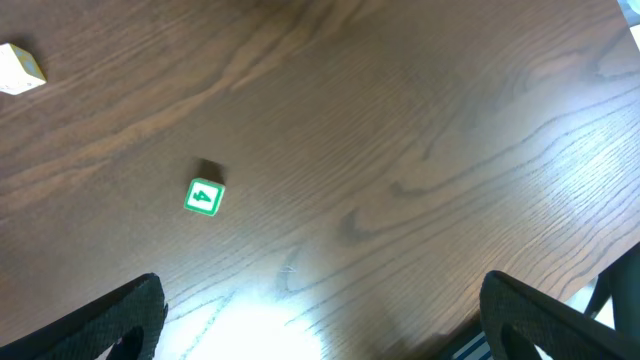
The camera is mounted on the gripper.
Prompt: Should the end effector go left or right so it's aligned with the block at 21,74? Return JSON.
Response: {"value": "left"}

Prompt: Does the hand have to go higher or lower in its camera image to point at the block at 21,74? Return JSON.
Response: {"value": "up"}

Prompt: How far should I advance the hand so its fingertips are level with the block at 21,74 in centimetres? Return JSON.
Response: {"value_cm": 21.7}

